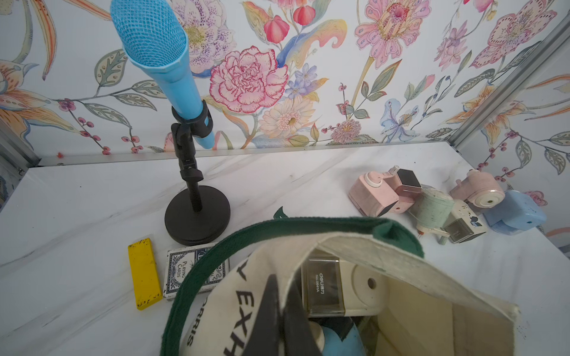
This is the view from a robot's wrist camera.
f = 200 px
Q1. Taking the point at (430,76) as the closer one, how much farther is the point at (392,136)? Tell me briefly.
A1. by 129 mm

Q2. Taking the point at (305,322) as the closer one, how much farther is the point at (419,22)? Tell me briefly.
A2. by 331 mm

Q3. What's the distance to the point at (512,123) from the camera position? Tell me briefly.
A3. It's roughly 589 mm from the lens.

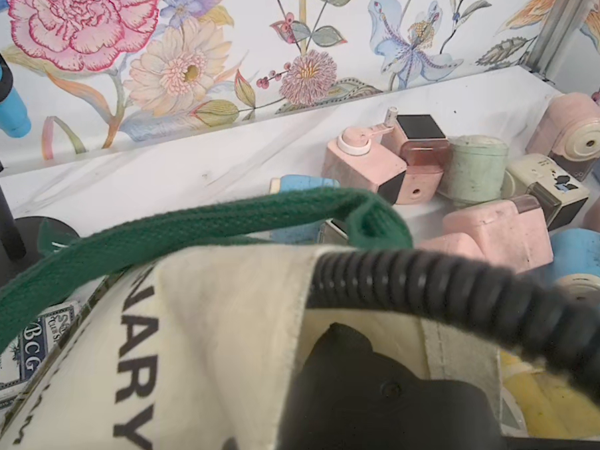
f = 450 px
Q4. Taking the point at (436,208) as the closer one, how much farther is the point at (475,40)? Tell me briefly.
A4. by 224 mm

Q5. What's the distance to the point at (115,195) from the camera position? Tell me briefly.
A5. It's roughly 476 mm from the lens.

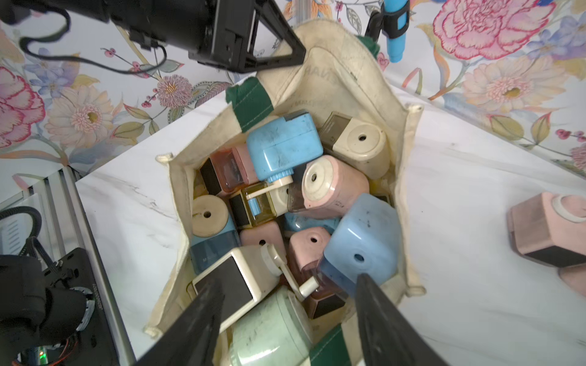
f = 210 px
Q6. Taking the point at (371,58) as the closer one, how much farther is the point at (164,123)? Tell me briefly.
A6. by 383 mm

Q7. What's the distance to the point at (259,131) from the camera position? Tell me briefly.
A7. It's roughly 239 mm from the lens.

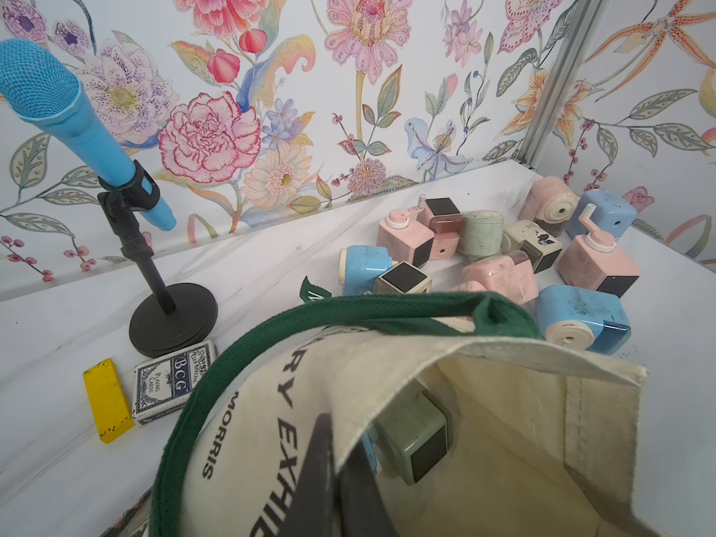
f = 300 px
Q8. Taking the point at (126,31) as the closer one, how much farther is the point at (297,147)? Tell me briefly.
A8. by 184 mm

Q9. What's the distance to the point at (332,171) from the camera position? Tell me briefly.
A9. It's roughly 582 mm from the lens.

